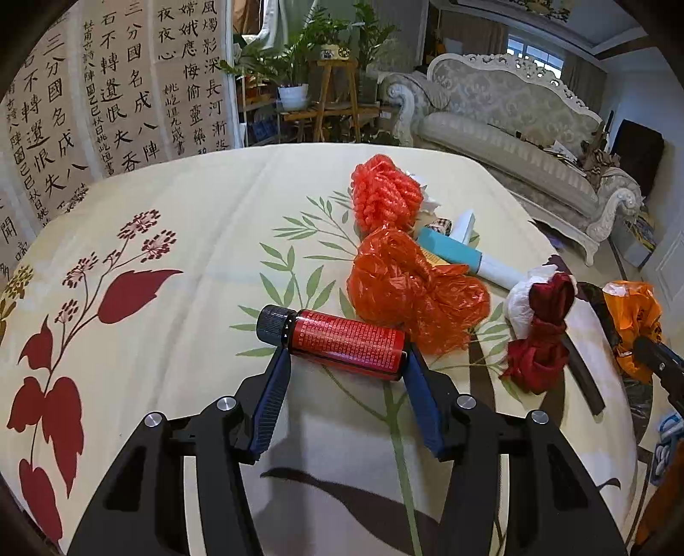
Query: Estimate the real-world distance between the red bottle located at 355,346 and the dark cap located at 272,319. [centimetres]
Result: 4.1
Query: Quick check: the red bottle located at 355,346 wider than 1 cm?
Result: yes
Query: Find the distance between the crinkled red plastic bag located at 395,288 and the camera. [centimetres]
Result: 12.7
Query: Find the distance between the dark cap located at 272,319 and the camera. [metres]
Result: 0.120
